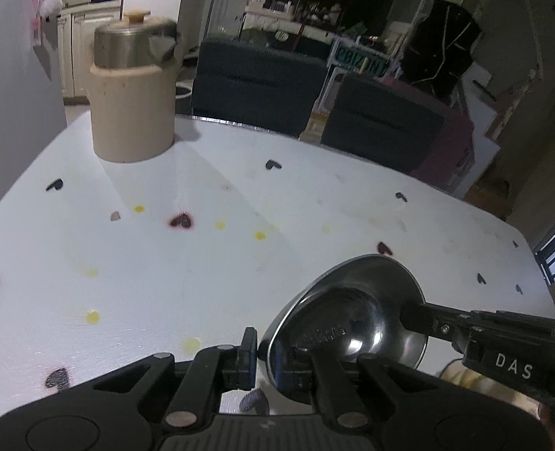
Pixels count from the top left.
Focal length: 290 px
Q1. Guess how far the lidded canister at [131, 111] is from the lens. Measure in centimetres.
A1. Approximately 35.9 cm.

Q2. Guess how far the spot at pixel [224, 200] is from the lens. Measure in centimetres.
A2. Approximately 41.2 cm.

Q3. Guess how far the steel bowl at [346, 314] is from the lens. Measure in centimetres.
A3. Approximately 19.7 cm.

Q4. Guess how far the bench at [190, 279] is from the lens. Measure in centimetres.
A4. Approximately 31.3 cm.

Q5. Guess how far the spot at pixel [154, 136] is from the lens. Measure in centimetres.
A5. Approximately 41.4 cm.

Q6. Guess how far the spot at pixel [59, 158] is from the lens. Measure in centimetres.
A6. Approximately 39.5 cm.

Q7. What's the z-distance of the spot at pixel [358, 267] from the camera (centimetres)?
A7. 18.8 cm from the camera.

